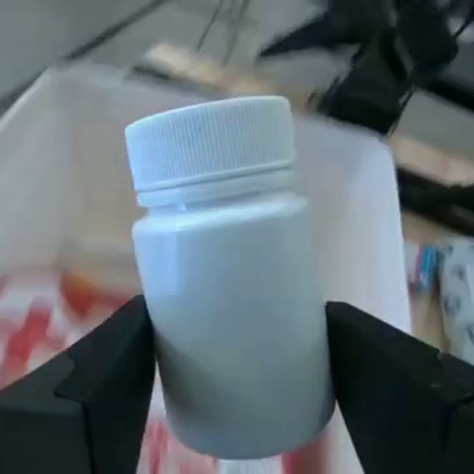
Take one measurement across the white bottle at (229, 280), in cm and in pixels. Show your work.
Physical size ≈ 3.8 cm
Edge pixels: (144, 295), (316, 266)
Size in pixels = √((316 - 144)² + (295 - 266)²) = 174 px
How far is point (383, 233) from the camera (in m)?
0.292
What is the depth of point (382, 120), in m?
0.514
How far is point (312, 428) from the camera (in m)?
0.093
